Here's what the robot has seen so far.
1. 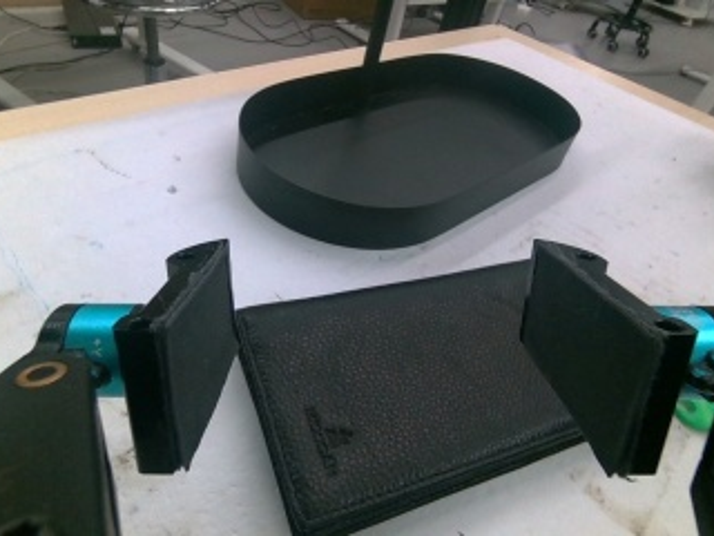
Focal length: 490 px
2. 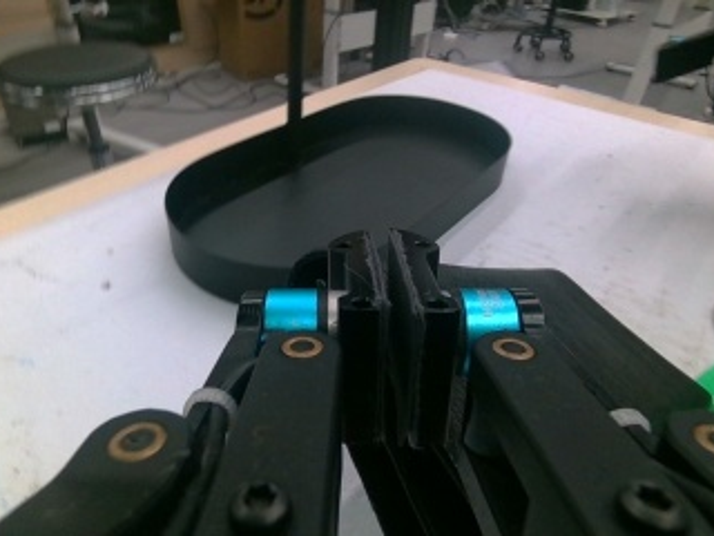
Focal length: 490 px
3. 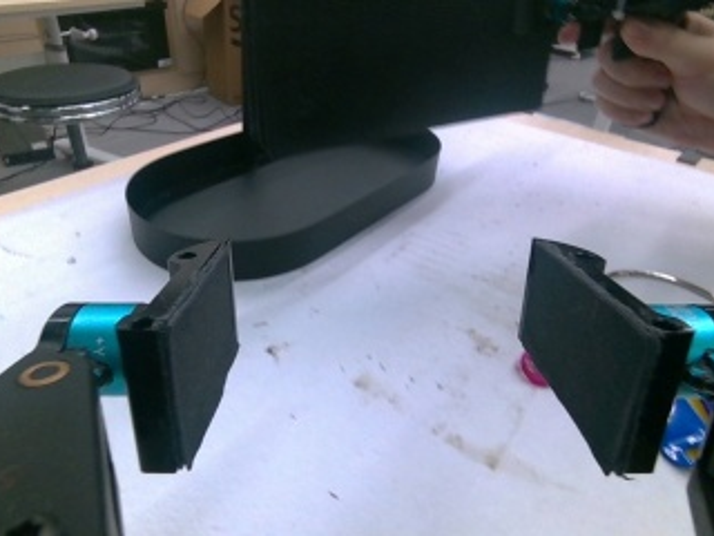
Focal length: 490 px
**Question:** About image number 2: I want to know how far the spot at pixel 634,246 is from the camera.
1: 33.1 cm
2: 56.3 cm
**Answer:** 1

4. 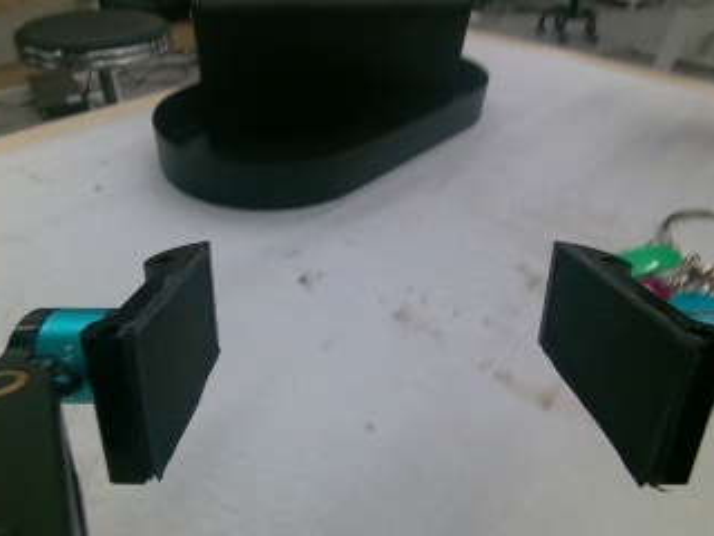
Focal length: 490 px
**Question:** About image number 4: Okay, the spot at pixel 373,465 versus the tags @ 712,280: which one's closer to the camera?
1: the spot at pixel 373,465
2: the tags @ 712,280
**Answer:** 1

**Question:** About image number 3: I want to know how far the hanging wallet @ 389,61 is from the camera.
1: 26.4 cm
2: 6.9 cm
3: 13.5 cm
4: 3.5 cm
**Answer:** 1

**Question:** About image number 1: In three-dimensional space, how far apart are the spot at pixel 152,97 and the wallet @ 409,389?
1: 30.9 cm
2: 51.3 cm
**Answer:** 1

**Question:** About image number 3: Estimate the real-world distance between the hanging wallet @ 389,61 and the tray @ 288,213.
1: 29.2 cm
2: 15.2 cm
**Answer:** 2

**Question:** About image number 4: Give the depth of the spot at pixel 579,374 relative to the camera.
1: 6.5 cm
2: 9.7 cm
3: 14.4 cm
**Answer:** 2

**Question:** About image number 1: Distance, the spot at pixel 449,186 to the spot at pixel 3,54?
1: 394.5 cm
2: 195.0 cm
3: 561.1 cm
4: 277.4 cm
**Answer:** 2

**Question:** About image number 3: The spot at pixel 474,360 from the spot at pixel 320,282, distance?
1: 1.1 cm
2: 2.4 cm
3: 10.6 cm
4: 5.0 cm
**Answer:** 3

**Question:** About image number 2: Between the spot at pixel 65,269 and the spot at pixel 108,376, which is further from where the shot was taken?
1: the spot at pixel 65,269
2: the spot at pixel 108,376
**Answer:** 1

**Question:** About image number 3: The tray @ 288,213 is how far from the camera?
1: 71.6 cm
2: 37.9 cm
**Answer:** 2

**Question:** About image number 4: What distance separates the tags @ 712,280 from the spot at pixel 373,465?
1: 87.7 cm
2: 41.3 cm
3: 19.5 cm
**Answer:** 3

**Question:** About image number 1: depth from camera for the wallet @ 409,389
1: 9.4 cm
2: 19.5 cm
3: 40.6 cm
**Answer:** 2

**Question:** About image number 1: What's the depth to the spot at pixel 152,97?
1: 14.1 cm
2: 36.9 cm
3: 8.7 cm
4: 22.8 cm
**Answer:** 2

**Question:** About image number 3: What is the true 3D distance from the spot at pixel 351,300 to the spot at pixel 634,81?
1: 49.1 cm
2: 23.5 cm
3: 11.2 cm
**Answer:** 2

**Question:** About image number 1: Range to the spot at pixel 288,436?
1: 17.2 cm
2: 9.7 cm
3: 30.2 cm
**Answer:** 1

